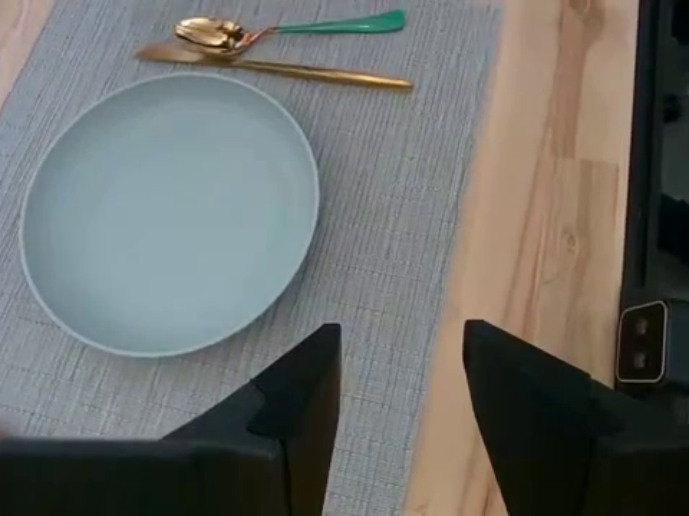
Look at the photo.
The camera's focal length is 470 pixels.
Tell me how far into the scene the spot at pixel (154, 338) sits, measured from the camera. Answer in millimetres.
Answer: Around 289 millimeters.
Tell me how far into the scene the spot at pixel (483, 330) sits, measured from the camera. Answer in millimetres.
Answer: Around 97 millimeters.
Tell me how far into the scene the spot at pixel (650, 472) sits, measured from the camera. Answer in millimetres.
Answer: Around 46 millimeters.
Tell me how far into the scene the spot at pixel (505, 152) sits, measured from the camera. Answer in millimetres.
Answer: Around 322 millimeters.
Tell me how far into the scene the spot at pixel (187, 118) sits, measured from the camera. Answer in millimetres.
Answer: Around 339 millimeters.
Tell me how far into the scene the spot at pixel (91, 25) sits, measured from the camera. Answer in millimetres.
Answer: Around 388 millimeters.
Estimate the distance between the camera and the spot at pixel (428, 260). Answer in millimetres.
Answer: Around 304 millimeters.
